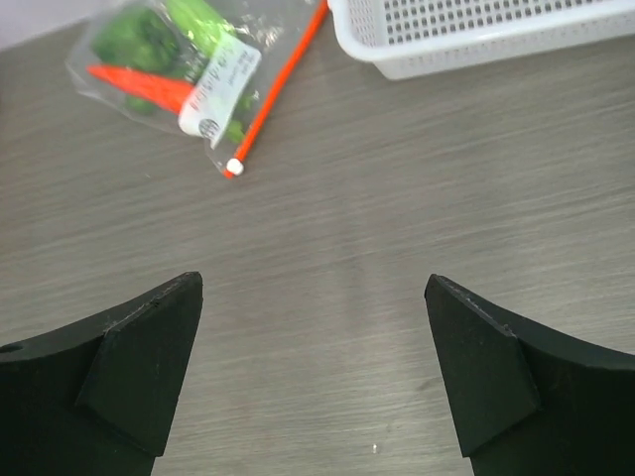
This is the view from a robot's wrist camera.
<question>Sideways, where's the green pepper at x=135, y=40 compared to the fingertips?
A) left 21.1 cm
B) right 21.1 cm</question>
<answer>A</answer>
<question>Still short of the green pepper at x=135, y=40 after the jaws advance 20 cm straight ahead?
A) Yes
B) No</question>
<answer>A</answer>
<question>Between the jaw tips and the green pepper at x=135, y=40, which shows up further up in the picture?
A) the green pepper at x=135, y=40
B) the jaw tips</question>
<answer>A</answer>
